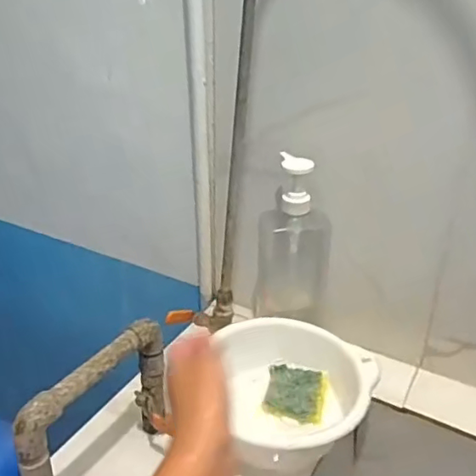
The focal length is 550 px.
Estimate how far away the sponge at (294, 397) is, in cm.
68.5
